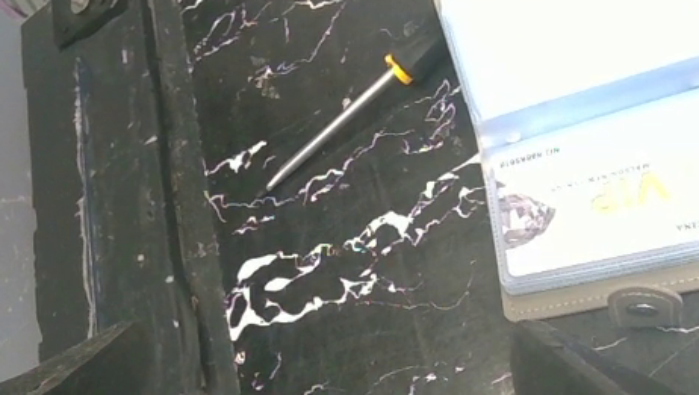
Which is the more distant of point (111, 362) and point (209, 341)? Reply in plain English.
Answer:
Between point (111, 362) and point (209, 341), the one lying at greater depth is point (209, 341).
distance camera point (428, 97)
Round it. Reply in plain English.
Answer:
Measured from the camera, point (428, 97) is 13 inches away.
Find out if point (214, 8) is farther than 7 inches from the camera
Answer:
yes
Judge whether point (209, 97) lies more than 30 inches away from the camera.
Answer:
no
